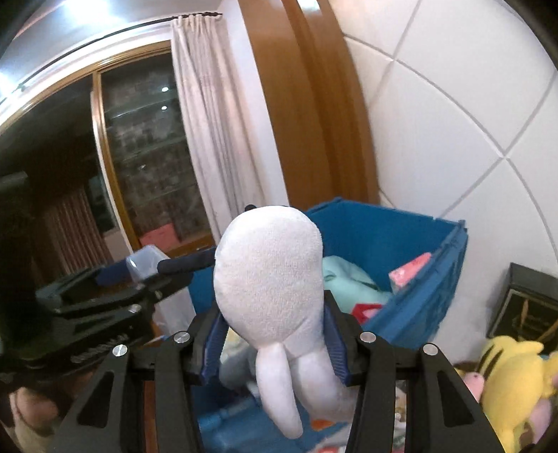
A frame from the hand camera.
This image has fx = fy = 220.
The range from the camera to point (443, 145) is 45.6 centimeters.
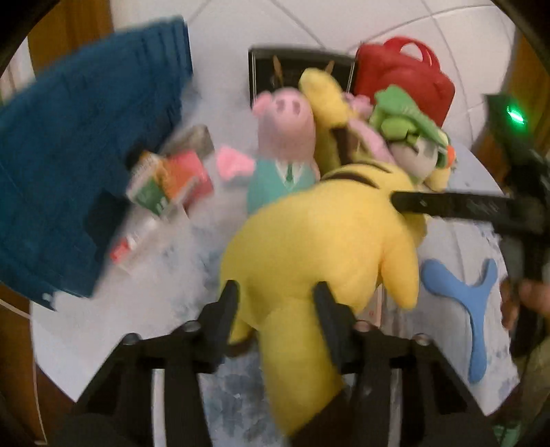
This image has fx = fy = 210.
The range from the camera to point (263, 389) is 20.2 centimeters.
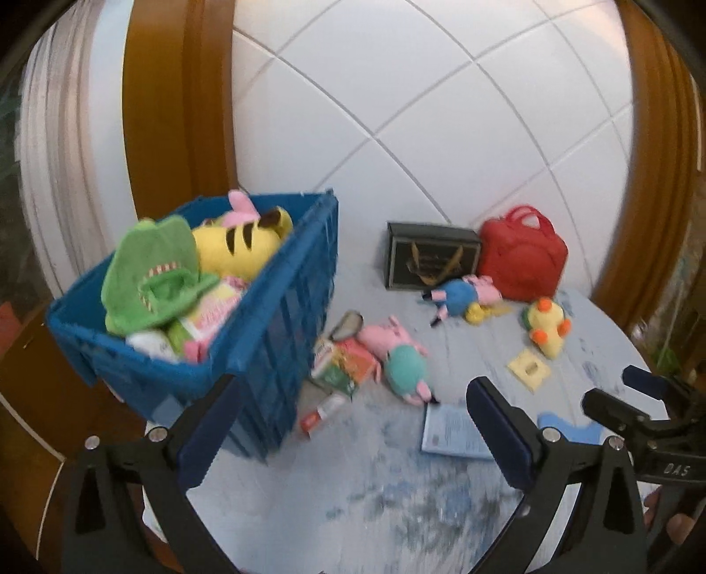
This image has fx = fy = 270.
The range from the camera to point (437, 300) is 70.9 centimeters.
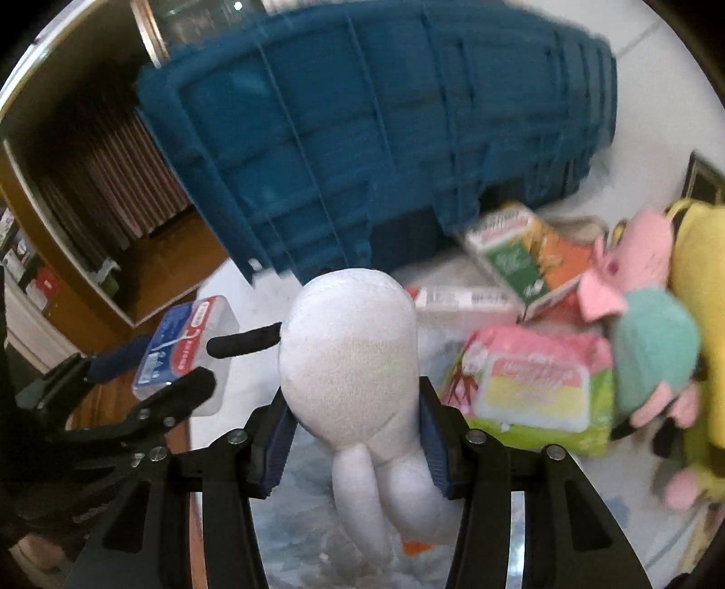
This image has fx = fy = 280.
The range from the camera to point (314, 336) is 9.9 centimeters.
